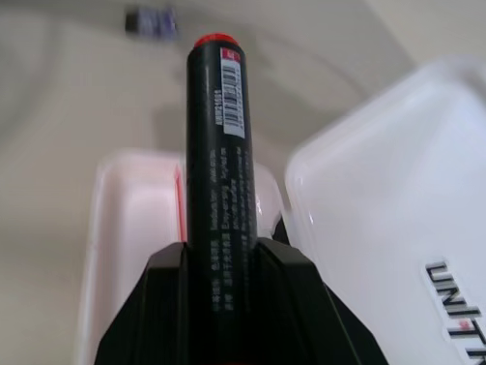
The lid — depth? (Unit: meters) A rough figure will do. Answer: The range from the camera to the lid is 0.15 m.
